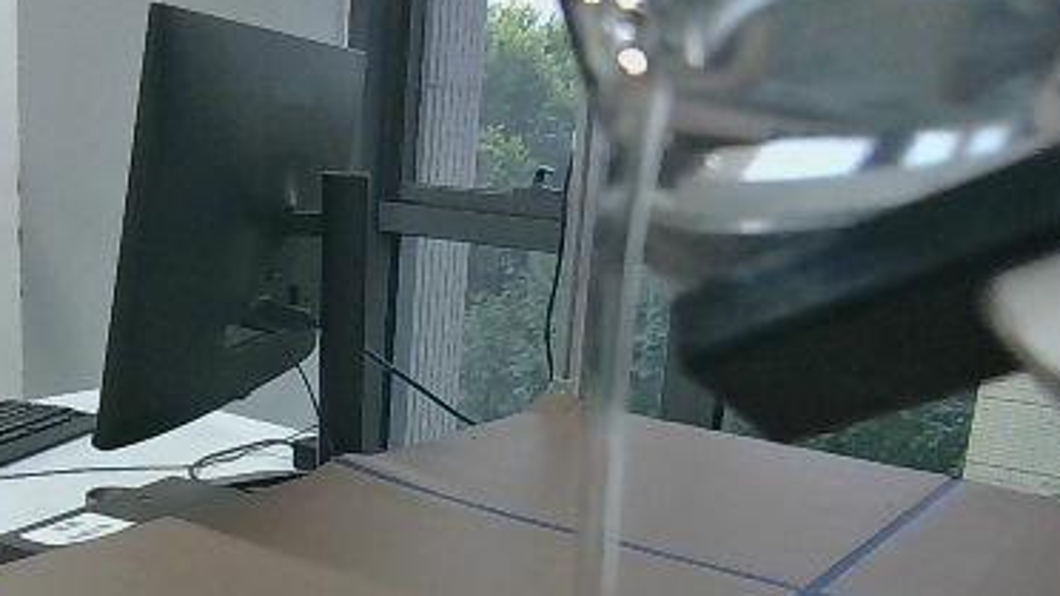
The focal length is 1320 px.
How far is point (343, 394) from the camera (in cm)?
120.4
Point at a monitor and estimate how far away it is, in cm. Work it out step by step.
Pixel: (249, 112)
Edge pixels: (219, 407), (269, 28)
Span in the image = √((269 - 219)² + (407 - 28)²) = 382 px
Actual span ≈ 31.3 cm
Distance from the camera = focal length × actual span / span in the image = 1320 × 31.3 / 382 = 108.2 cm
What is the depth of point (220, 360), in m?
1.121
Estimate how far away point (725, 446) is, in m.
1.261
